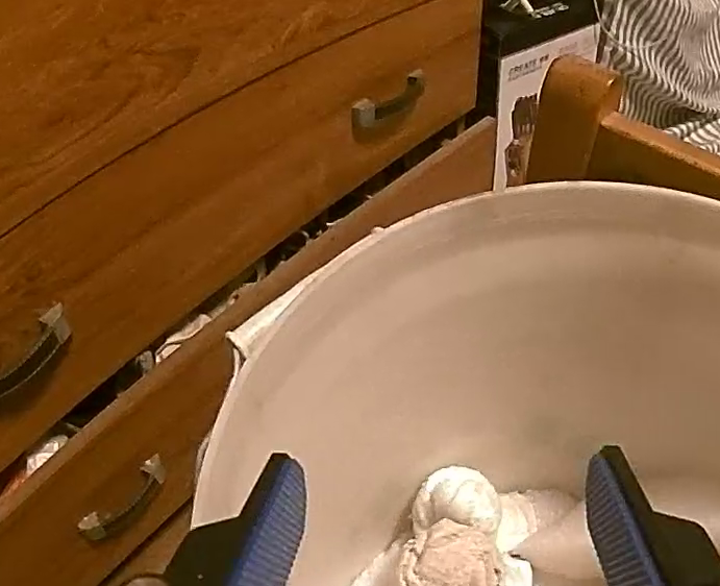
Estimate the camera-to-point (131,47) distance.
Seen from the camera, point (131,47) lies at a depth of 37.3 cm.

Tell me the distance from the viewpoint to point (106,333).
The z-distance from the camera to point (106,333) is 47.3 cm.

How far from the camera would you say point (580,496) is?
Measured from the camera, point (580,496) is 29.5 cm away.

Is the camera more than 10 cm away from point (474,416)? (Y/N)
Y.

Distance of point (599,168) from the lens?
Point (599,168) has a depth from the camera of 26.0 cm.

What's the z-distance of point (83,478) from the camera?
The camera is separated from point (83,478) by 48.5 cm.

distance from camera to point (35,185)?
Looking through the camera, point (35,185) is about 36.7 cm away.

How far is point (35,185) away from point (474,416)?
The distance separating point (35,185) and point (474,416) is roughly 30.3 cm.

